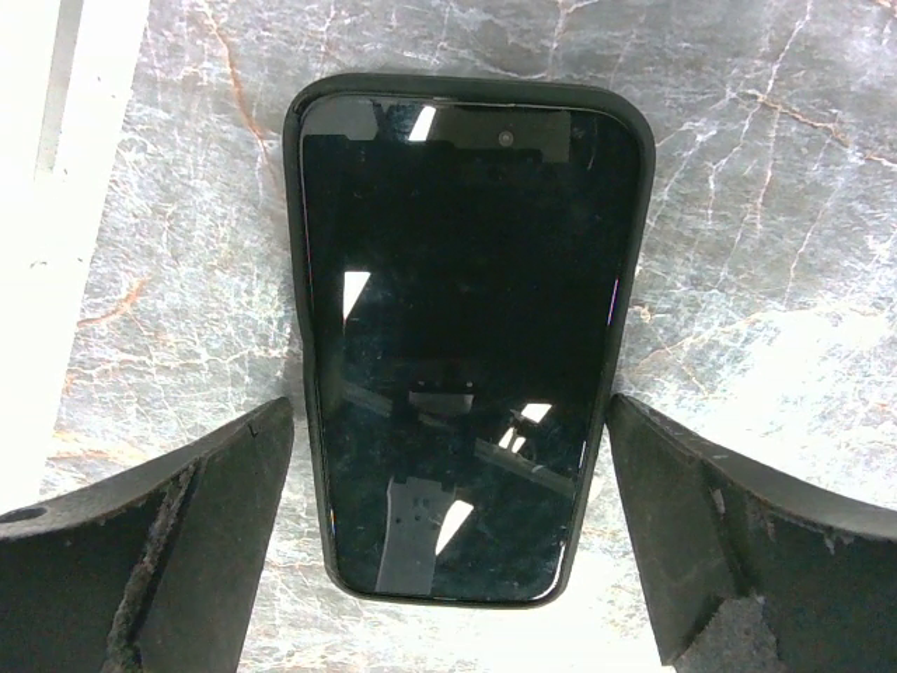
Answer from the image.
### So how far away from us is the phone at pixel x=468, y=211 in this picture, in millimetres? Reply in plain English.
It's 120 mm away.

### Would you say the phone at pixel x=468, y=211 is wider than 200 mm? Answer yes or no.
no

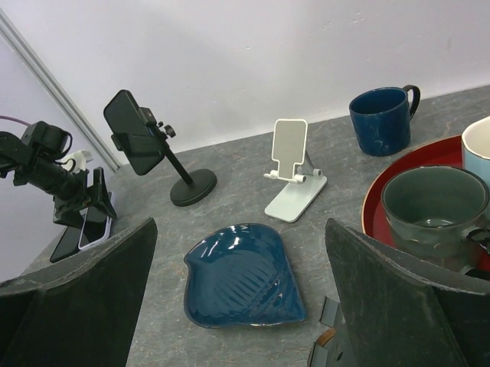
### So how far away from us is the stand at pixel x=289, y=200 in this picture, in millimetres? Reply in plain English.
It's 499 mm away.

